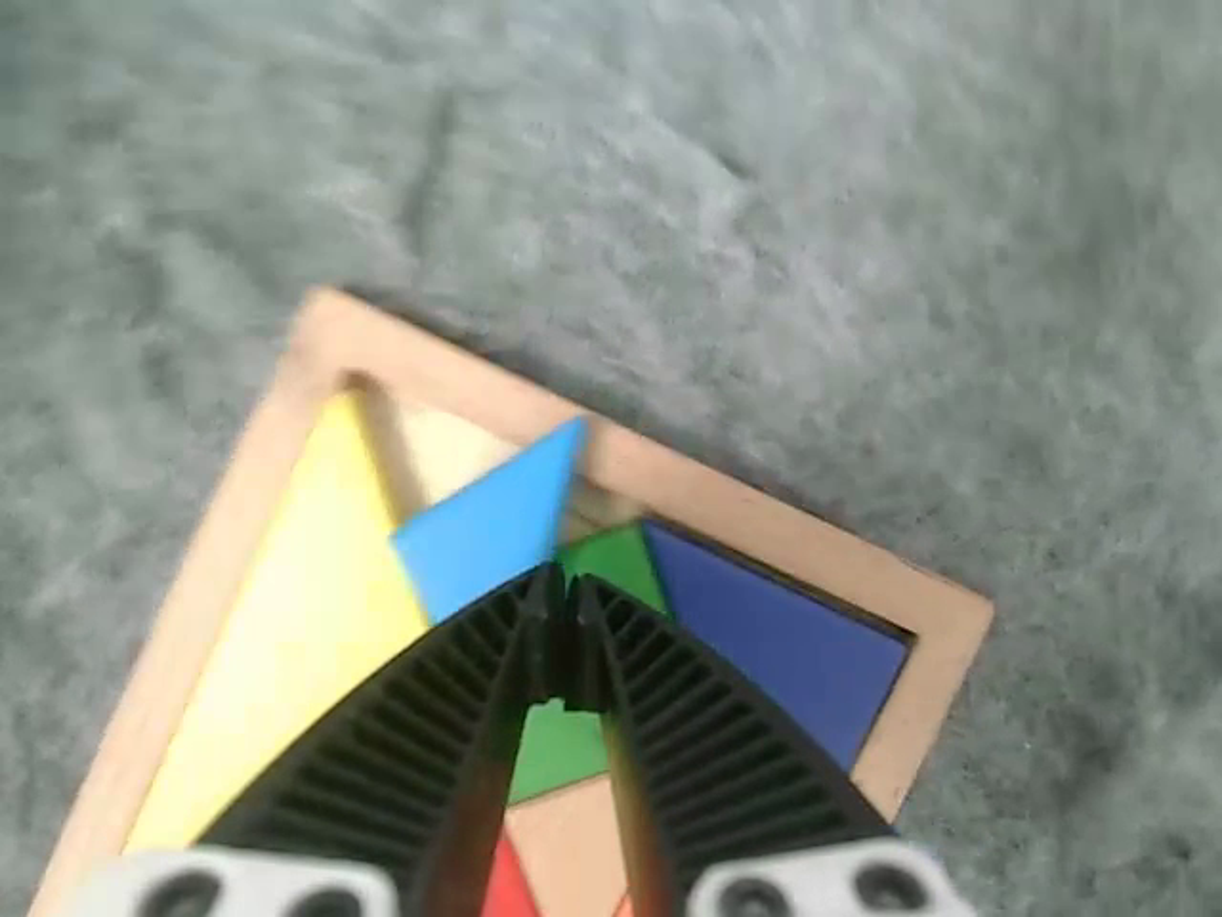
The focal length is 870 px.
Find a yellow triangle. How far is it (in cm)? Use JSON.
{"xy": [289, 650], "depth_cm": 14.3}
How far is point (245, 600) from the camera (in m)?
0.14
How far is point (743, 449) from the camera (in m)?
0.15
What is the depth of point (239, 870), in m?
0.07
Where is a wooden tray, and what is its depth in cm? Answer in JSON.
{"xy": [270, 503], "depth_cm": 14.1}
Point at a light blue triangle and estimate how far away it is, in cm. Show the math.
Location: (493, 526)
Endpoints: (410, 582), (575, 478)
Size in pixels = √((575 − 410)² + (582 − 478)²) = 195 px
Real size ≈ 3.1 cm
Depth = focal length × real size / size in pixels = 870 × 3.1 / 195 = 13.8 cm
